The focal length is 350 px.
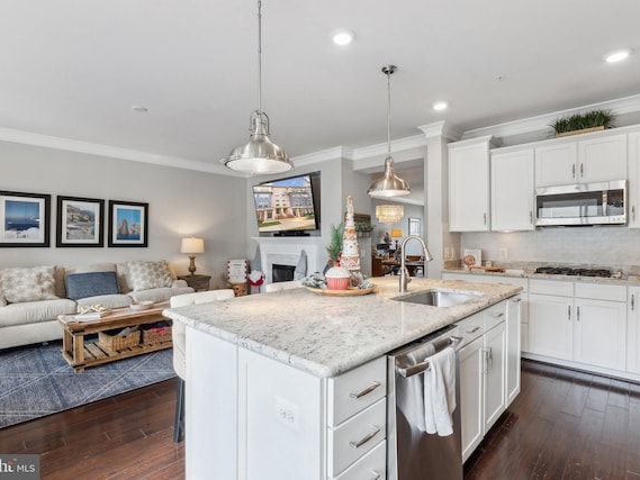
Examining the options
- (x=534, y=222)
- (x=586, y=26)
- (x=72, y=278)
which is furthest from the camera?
(x=72, y=278)

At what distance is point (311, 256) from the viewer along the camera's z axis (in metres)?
5.81

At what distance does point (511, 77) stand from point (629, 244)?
215cm

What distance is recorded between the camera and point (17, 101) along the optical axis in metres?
3.54

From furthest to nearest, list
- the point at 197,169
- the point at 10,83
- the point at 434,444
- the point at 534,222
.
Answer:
the point at 197,169
the point at 534,222
the point at 10,83
the point at 434,444

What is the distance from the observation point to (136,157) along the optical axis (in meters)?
5.56

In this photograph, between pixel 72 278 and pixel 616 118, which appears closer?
pixel 616 118

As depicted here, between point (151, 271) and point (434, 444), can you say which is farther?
point (151, 271)

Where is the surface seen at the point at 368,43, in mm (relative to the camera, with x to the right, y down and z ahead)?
(339, -1385, 2491)

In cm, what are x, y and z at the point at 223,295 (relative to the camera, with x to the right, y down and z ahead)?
(-68, 39, 250)

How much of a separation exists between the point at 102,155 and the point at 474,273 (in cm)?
538

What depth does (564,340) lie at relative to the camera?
3441 millimetres

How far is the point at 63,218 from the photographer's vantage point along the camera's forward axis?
16.2ft

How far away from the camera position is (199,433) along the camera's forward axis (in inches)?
65.5

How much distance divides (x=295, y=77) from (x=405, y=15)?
43.1 inches

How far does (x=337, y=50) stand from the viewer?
101 inches

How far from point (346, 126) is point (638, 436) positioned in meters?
3.77

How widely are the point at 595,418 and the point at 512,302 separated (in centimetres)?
102

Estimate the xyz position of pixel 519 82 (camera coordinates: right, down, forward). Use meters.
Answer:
(1.75, -1.38, 3.10)

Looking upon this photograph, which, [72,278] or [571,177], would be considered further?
[72,278]

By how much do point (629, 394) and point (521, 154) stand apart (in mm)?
2453

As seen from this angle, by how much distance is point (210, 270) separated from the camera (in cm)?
652

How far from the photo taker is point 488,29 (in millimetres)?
2335
